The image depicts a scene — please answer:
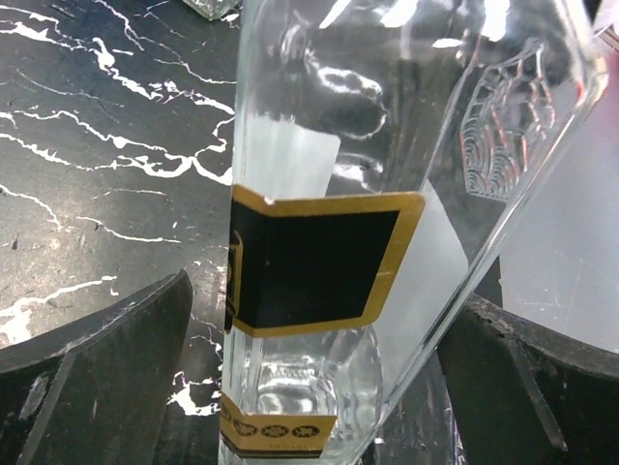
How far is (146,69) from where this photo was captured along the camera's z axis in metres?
0.266

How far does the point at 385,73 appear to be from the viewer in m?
0.066

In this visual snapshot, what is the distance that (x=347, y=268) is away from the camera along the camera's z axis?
0.271 ft

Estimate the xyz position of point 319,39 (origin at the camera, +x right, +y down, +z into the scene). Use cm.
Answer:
(0.2, -2.9, 6.2)

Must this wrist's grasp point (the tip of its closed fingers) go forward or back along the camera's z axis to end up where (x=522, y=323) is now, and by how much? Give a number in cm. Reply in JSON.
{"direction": "back", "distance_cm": 4.6}

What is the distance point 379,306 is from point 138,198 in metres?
0.187

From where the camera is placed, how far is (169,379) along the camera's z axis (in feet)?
0.421

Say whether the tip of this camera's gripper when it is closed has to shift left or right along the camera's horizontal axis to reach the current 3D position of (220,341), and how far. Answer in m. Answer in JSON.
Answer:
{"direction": "left", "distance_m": 0.049}

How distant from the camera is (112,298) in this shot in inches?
8.43

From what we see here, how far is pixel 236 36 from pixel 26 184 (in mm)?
178

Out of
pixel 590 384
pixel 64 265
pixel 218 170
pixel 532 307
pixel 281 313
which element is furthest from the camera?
pixel 532 307

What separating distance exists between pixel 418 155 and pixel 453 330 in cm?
7.2

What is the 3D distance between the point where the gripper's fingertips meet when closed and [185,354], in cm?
10.7

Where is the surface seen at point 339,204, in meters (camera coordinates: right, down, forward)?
(0.005, -0.005, 0.074)

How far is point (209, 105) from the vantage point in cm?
27.8

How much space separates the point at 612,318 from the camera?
1.356 ft

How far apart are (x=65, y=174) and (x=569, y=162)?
0.498 metres

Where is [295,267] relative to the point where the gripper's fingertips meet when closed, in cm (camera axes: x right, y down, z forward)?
(-0.2, -1.2, -6.8)

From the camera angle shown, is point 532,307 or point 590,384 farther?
point 532,307

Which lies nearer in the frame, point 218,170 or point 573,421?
point 573,421

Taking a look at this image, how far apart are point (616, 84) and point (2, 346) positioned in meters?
0.779

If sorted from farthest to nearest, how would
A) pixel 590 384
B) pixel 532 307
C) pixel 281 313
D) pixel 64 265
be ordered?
pixel 532 307, pixel 64 265, pixel 281 313, pixel 590 384

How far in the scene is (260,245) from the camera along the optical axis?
7.9cm

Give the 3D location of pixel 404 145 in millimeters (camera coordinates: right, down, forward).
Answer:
(16, -15, 71)

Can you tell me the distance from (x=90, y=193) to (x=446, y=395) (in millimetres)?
263

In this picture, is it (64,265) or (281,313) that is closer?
(281,313)

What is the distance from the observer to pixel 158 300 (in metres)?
0.119
